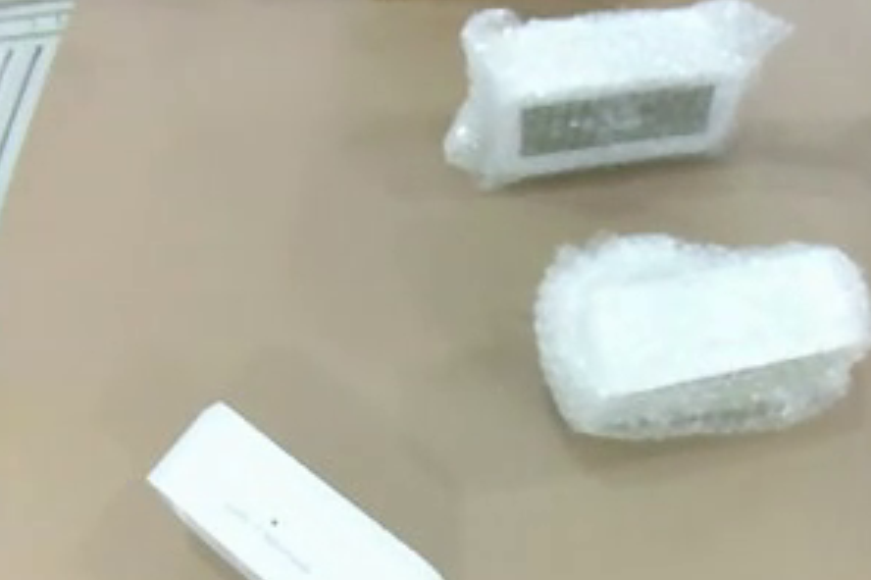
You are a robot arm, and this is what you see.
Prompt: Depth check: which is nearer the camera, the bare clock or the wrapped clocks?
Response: The bare clock

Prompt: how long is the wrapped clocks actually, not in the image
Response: About 6.3 in

